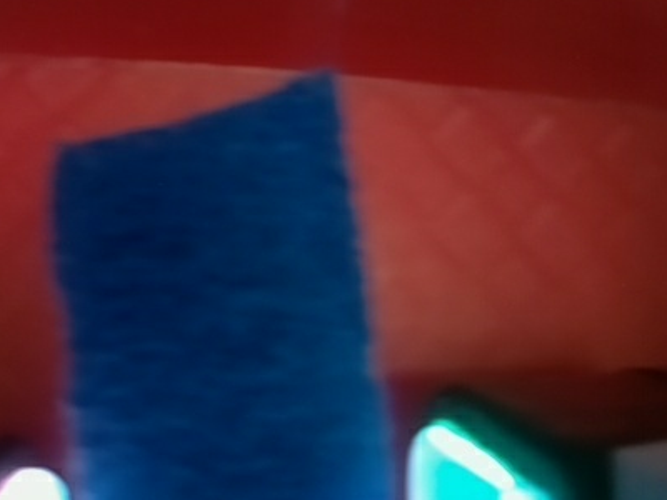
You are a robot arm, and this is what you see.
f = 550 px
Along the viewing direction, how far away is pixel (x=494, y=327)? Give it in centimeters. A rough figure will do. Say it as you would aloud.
Seven centimetres.

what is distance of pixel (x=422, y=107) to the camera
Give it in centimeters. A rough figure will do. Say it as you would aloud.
Seven centimetres.

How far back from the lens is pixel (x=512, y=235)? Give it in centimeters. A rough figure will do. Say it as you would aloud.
Eight centimetres.

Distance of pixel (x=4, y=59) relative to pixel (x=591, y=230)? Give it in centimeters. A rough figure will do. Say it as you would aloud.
Eight centimetres.

